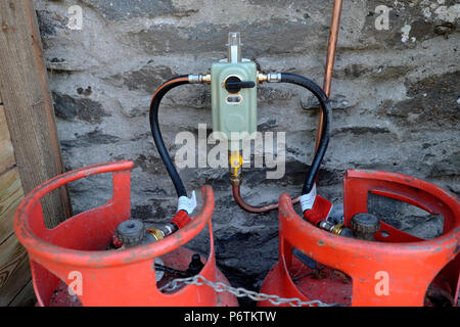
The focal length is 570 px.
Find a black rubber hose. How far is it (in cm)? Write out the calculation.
Pixel: (325, 125)
Opposite edges: (309, 192), (310, 80)
Size in the image = √((310 − 309)² + (192 − 80)²) = 112 px
Real size ≈ 21.4 cm
Distance = focal length × real size ÷ size in the image = 570 × 21.4 ÷ 112 = 108.9 cm
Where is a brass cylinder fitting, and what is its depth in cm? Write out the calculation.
Pixel: (235, 168)
Opposite edges: (235, 151), (235, 185)
Size in the image = 185 − 151 = 34 px
Real size ≈ 6.7 cm
Distance = focal length × real size ÷ size in the image = 570 × 6.7 ÷ 34 = 112.3 cm
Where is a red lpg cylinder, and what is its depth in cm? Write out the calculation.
Pixel: (110, 266)
Opposite edges: (14, 227), (225, 278)
Size in the image = √((225 − 14)² + (278 − 227)²) = 217 px
Real size ≈ 34.6 cm
Distance = focal length × real size ÷ size in the image = 570 × 34.6 ÷ 217 = 90.9 cm
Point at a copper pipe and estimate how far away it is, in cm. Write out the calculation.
Pixel: (256, 207)
Opposite edges: (233, 197), (297, 202)
Size in the image = √((297 − 233)² + (202 − 197)²) = 64 px
Real size ≈ 13.6 cm
Distance = focal length × real size ÷ size in the image = 570 × 13.6 ÷ 64 = 121.1 cm
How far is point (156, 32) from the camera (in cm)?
114.3
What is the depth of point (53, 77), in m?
1.203
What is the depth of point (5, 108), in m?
1.111
